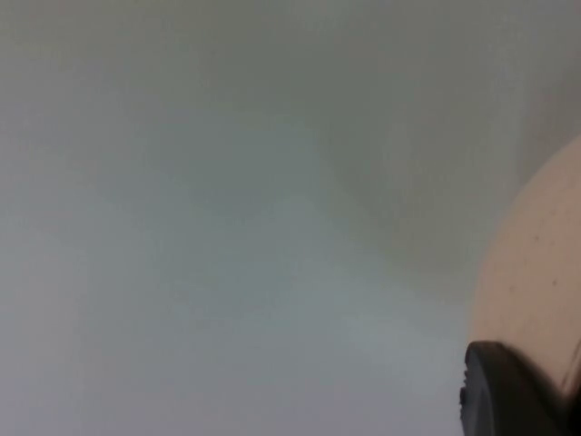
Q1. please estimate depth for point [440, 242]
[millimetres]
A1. 238 mm

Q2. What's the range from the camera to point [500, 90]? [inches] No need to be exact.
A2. 9 in

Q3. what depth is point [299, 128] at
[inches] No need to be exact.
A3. 9 in

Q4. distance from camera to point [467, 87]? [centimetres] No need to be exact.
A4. 22 cm

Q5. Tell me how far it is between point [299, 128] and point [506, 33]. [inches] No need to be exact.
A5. 3 in

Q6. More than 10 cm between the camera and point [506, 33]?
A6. yes

